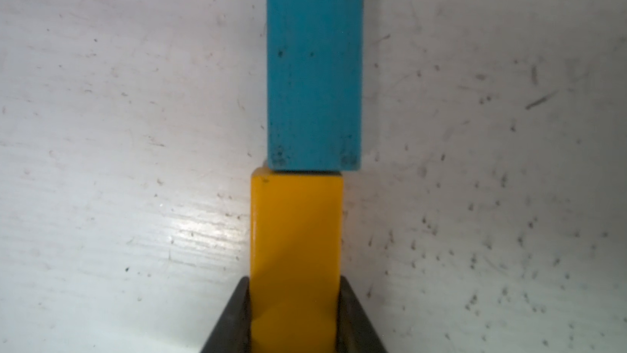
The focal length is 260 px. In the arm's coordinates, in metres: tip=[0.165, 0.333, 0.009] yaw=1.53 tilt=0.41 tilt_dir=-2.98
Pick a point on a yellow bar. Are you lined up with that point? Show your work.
Yellow bar: at (295, 227)
Where the gripper would land: (294, 290)
Error right in the picture ≈ 0.001 m
Error up in the picture ≈ 0.026 m
Picture right, in the arm's axes = (cos(yaw), sin(yaw)) = (cos(1.53), sin(1.53)) = (0.041, 0.999)
Picture up, in the arm's axes = (-sin(yaw), cos(yaw)) = (-0.999, 0.041)
Move = error right * picture right + error up * picture up = 0.001 * (0.041, 0.999) + 0.026 * (-0.999, 0.041) = (-0.026, 0.002) m
Goal = tip + move = (0.165, 0.333) + (-0.026, 0.002) = (0.139, 0.335) m
Length of the move = sqrt((-0.026)^2 + 0.002^2) = 0.026 m
Lined up (within 0.02 m)? 0.026 >= 0.02, so no
